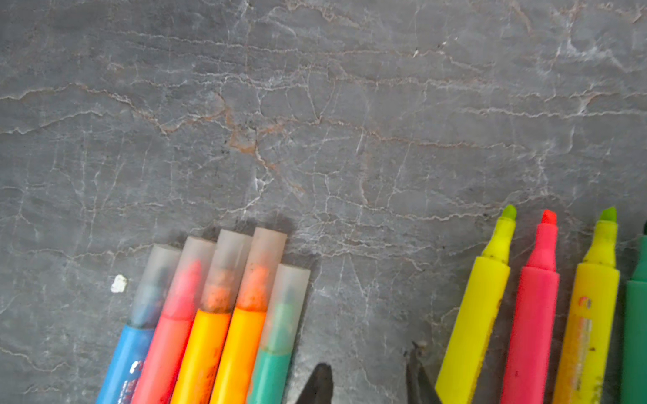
Input: How far is the spot at pixel [613, 308] from where the picture was taken?
A: 10.4 cm
B: 6.9 cm
Output: A
Input: What is the distance between the camera and the spot at pixel [154, 77]?
A: 61.3 cm
B: 18.9 cm
C: 34.1 cm
D: 110.4 cm
Output: B
Input: If I'm looking through this camera, how far away is the spot at pixel [386, 163]?
A: 7.5 cm
B: 14.9 cm
C: 3.7 cm
Output: B
Input: As seen in the photo, which lies farther from the camera: the spot at pixel [252, 181] or the spot at pixel [587, 338]?
A: the spot at pixel [252, 181]
B: the spot at pixel [587, 338]
Output: A
